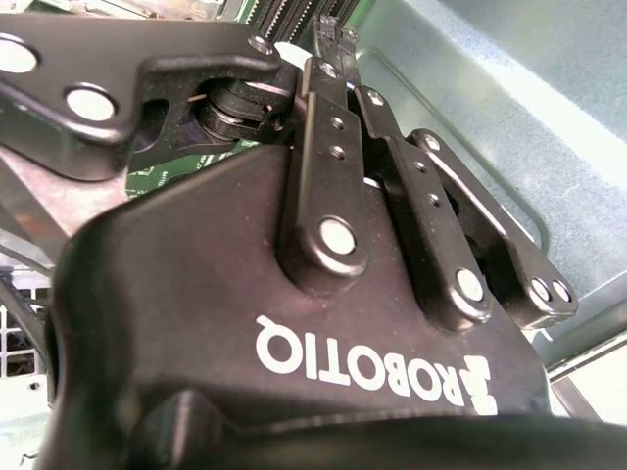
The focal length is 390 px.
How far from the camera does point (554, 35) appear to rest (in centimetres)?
11.3

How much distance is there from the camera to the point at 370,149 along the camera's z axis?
11.3 cm

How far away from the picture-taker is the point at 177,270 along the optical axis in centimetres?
6.1

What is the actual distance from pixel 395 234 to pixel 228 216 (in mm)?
41

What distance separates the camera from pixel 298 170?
8.2cm

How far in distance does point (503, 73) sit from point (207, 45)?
0.092 metres

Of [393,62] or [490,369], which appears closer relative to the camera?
[490,369]

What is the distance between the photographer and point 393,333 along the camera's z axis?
0.239ft

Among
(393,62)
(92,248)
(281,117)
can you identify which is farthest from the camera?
(393,62)

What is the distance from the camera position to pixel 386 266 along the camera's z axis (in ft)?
0.276

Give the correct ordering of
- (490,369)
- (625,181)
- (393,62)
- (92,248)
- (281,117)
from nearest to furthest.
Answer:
(92,248) < (490,369) < (625,181) < (281,117) < (393,62)

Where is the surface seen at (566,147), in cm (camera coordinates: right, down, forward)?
(7.2, -2.4, 10.9)

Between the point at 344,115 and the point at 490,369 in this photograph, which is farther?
the point at 344,115

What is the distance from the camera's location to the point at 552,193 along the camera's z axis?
0.111m

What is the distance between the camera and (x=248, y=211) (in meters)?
0.077

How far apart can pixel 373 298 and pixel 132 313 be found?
0.143 ft

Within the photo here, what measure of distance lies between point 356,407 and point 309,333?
0.014 metres

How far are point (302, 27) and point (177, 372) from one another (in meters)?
0.146

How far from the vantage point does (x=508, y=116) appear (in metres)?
0.121

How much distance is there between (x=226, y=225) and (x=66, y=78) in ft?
0.130

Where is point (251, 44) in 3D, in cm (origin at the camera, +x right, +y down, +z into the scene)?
(-1.7, -5.5, 11.2)

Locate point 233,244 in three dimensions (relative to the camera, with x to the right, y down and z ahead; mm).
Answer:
(-14, 2, 70)

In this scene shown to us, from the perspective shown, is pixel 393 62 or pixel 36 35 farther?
pixel 393 62
